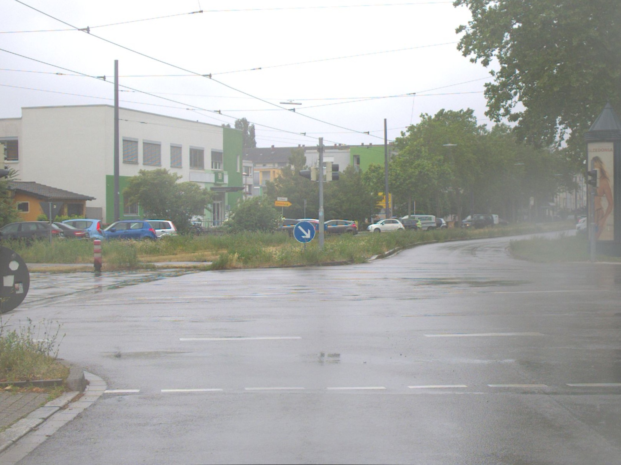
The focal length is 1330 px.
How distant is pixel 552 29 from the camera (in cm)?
4961

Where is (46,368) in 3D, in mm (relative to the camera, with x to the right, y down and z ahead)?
(-2293, 1177, 11510)

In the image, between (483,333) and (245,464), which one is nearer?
(245,464)

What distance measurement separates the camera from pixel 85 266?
35.6 metres

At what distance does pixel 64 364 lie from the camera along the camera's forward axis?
1196 cm

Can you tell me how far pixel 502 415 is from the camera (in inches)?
386

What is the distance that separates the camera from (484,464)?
8022 mm

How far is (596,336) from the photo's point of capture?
15987 mm

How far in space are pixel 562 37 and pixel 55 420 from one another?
4243 centimetres

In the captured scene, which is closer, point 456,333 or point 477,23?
point 456,333

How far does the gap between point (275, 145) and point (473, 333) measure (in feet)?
66.0

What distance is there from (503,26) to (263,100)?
17298 millimetres

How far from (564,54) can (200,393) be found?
40.6 meters

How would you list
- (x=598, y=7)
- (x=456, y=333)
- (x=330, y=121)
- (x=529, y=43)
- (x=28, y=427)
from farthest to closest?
(x=529, y=43) > (x=598, y=7) > (x=330, y=121) > (x=456, y=333) > (x=28, y=427)

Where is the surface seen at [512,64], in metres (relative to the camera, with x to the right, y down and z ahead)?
(7.65, -6.34, 50.36)

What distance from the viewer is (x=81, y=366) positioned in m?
11.5

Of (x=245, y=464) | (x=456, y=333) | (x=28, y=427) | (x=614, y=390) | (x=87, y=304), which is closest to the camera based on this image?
(x=245, y=464)

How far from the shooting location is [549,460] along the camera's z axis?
8.12 meters

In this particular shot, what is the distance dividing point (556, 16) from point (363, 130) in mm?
16229

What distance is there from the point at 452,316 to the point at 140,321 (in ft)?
14.2

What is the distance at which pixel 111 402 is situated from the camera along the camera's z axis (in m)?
10.5

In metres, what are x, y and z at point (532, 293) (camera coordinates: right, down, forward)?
(3.79, 1.03, 22.73)

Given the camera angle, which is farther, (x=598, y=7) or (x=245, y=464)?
(x=598, y=7)
